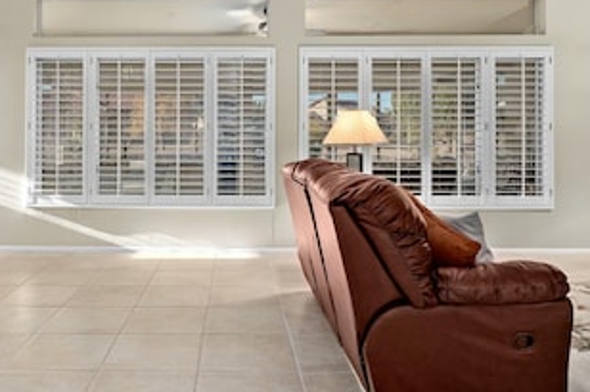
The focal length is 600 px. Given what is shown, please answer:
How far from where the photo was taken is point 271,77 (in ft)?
18.9

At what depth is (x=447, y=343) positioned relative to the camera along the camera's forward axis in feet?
8.26

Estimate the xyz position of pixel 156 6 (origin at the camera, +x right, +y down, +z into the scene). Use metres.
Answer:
(-1.39, -1.90, 5.69)

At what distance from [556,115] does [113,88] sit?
4.30m

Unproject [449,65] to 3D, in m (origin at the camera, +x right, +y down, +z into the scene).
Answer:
(1.46, -1.28, 5.95)

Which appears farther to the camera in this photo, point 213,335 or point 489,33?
point 489,33

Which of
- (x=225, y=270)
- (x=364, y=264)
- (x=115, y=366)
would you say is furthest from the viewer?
(x=225, y=270)

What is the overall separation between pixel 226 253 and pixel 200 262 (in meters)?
0.46

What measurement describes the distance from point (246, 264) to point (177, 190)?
1.01 m

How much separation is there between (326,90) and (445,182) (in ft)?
4.71

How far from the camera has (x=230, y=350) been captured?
3.33 metres

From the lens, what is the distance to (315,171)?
10.3ft

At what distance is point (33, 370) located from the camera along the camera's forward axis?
9.58 feet

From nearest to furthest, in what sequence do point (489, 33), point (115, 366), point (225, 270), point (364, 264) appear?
point (364, 264) → point (115, 366) → point (225, 270) → point (489, 33)

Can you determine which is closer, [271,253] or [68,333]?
[68,333]

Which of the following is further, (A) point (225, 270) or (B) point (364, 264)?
(A) point (225, 270)

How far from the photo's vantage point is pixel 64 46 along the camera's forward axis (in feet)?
18.0

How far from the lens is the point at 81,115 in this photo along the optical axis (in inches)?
219

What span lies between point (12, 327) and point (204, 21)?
137 inches

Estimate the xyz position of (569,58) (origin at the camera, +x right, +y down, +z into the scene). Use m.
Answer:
(2.62, -1.36, 6.12)

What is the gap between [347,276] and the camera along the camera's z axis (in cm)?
252

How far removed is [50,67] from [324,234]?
3883 millimetres

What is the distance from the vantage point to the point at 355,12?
5.97 metres
